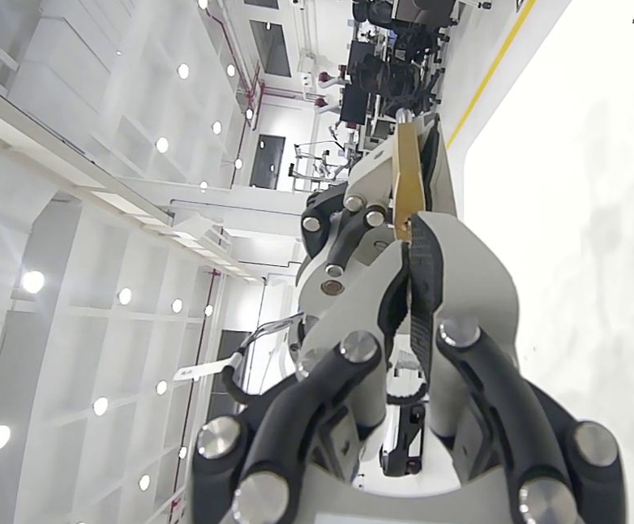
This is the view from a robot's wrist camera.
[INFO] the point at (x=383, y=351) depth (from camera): 8.4 cm
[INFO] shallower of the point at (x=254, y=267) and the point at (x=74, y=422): the point at (x=74, y=422)
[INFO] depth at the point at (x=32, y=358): 360.1 cm
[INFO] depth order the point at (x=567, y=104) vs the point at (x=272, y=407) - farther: the point at (x=567, y=104)
